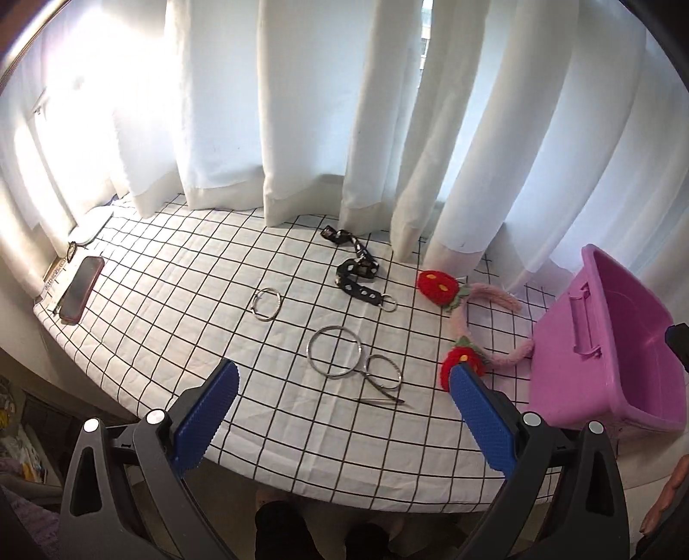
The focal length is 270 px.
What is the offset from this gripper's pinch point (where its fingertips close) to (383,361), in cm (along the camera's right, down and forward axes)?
(5.1, 6.0, 20.1)

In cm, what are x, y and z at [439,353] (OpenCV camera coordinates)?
(13.2, 9.1, 34.3)

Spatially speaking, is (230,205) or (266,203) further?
(230,205)

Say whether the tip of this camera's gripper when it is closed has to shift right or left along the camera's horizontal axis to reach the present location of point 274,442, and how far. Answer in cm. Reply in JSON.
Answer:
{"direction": "left", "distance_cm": 8.0}

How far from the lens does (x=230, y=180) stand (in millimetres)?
428

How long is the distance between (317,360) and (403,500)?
0.209 m

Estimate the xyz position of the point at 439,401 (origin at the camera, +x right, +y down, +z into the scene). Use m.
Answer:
(0.122, 0.146, 0.303)

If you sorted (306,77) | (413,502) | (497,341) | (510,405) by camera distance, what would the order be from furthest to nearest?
1. (497,341)
2. (306,77)
3. (413,502)
4. (510,405)

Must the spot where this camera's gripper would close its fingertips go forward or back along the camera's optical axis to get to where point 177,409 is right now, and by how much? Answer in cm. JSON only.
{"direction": "back", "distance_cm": 6.2}

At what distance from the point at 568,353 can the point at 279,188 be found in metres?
0.480

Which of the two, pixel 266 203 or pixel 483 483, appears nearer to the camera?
pixel 483 483

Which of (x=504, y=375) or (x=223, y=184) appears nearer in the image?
(x=504, y=375)

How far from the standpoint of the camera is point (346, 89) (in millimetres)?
299

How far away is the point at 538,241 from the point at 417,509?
0.407m

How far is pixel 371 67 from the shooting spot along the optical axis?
0.213 m

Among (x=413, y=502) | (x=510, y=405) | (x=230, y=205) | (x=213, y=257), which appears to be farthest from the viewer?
(x=230, y=205)

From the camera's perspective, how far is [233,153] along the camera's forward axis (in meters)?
0.386

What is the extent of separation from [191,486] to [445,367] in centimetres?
107.5

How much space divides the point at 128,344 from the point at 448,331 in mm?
489

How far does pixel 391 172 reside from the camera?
366 millimetres

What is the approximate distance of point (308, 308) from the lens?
0.368 m

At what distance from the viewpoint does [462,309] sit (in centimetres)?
35.2

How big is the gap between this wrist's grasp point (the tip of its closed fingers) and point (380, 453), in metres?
0.209

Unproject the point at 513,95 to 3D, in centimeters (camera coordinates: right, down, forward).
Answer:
(17.6, -20.1, 17.9)

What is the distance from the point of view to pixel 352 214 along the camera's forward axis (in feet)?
1.357

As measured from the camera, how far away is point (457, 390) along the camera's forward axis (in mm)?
99

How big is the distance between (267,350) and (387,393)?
161 millimetres
